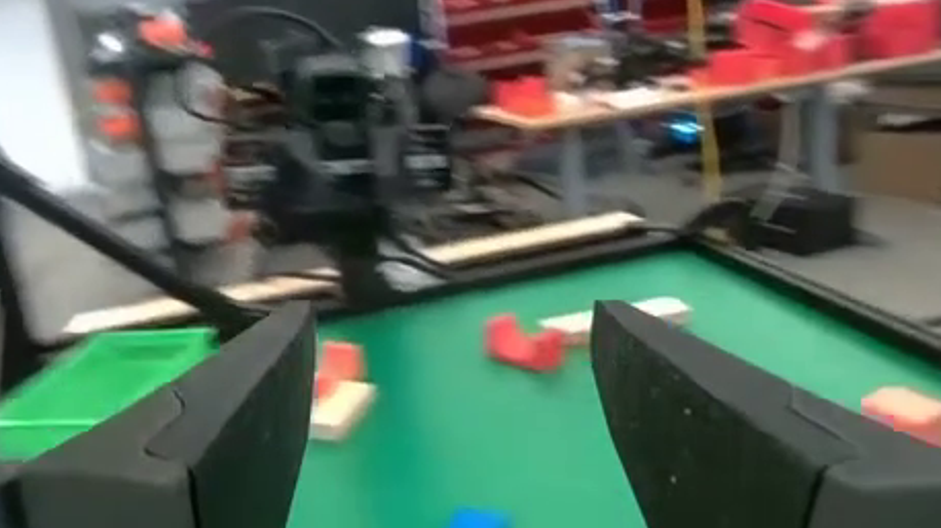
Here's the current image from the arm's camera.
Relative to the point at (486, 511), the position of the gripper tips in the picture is higher.
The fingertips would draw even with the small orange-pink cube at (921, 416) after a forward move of 20.2 cm.
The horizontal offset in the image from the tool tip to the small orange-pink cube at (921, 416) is 28.1 cm right.
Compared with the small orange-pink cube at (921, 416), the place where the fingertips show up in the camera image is higher.
